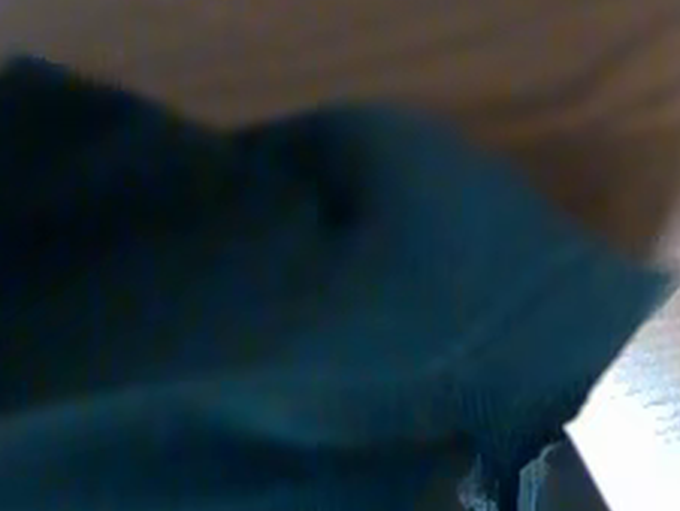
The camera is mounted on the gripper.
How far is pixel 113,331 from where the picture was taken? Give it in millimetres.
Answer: The camera is 443 mm from pixel 113,331.
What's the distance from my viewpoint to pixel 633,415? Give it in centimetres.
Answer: Somewhere near 38.5 cm.
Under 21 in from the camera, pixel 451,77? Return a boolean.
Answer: true
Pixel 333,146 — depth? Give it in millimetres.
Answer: Roughly 411 mm from the viewpoint.
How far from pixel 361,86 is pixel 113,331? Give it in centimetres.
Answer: About 14.9 cm.
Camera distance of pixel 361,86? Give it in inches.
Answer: It's roughly 16.1 in from the lens.
